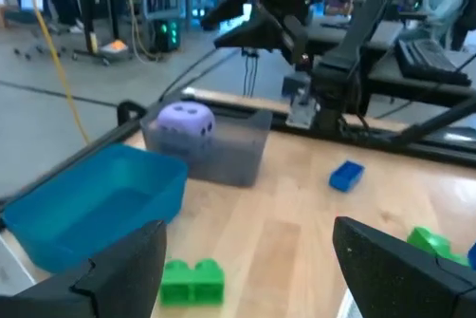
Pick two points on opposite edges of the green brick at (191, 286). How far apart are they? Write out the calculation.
Actual size ≈ 3.8 cm
Endpoints: (191, 268), (191, 306)
Size in the image = 306 − 268 = 38 px
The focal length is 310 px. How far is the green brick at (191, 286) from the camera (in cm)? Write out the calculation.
Depth = focal length × actual size / size in the image = 310 × 3.8 / 38 = 31.0 cm
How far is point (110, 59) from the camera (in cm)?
416.0
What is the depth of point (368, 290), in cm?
8.6
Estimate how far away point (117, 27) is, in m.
4.292
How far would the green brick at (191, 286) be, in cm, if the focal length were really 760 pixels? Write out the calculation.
Depth = focal length × actual size / size in the image = 760 × 3.8 / 38 = 76.0 cm
